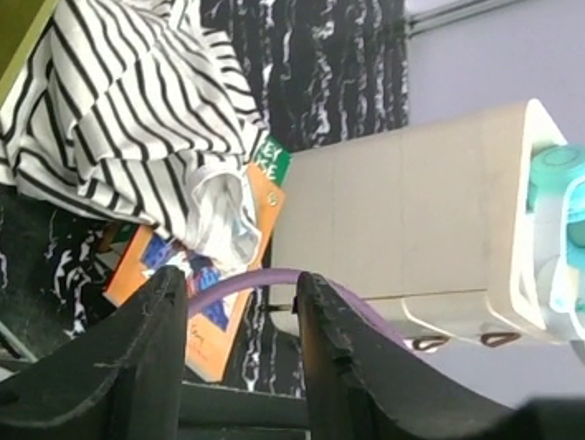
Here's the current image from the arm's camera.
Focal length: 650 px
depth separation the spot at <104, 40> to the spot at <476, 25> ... 0.707 m
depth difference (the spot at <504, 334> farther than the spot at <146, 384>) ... 0.570 m
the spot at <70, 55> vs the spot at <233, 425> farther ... The spot at <233, 425>
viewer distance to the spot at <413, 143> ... 0.644 m
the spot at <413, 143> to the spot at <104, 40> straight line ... 0.322 m
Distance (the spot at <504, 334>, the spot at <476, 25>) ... 0.687 m
